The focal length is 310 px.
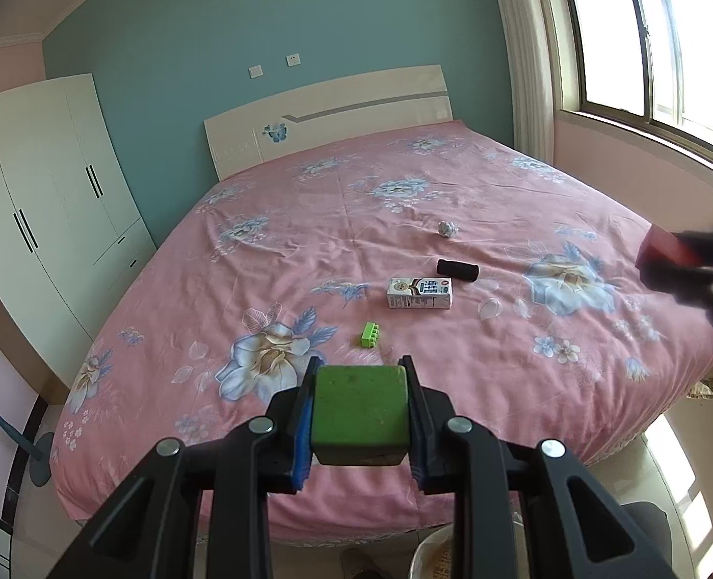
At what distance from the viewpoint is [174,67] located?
1.614 m

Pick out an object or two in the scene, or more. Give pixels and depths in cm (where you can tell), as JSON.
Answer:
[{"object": "milk carton", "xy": [420, 293], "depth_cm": 57.3}, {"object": "paper ball", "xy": [445, 228], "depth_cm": 73.4}, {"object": "bin", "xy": [437, 568]}, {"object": "black roll", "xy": [457, 270], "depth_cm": 62.0}, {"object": "bed", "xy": [309, 237], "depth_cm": 93.6}, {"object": "green block", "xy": [359, 413], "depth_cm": 9.0}]

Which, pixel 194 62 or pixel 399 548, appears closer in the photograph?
pixel 399 548

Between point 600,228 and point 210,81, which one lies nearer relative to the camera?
point 600,228

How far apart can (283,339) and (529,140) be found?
2.230m

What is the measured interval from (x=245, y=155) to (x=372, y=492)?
2.271 m

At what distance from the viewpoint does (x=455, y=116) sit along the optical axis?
2052 millimetres

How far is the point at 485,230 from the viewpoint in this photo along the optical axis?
0.753 m

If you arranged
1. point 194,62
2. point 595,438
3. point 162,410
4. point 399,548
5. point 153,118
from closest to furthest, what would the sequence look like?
1. point 595,438
2. point 162,410
3. point 399,548
4. point 194,62
5. point 153,118

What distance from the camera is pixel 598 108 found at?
1291 mm

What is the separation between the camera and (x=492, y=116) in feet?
6.676

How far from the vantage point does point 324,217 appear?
104.0cm

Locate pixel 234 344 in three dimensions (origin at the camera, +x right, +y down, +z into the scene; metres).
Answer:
(-0.256, 0.114, 0.611)

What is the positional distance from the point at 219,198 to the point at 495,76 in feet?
7.185

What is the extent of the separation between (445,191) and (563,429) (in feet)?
2.821

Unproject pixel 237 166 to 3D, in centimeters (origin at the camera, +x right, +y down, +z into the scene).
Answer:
(-89.3, -91.5, 208.1)

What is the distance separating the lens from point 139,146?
75.65 inches

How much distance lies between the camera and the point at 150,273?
102.7cm
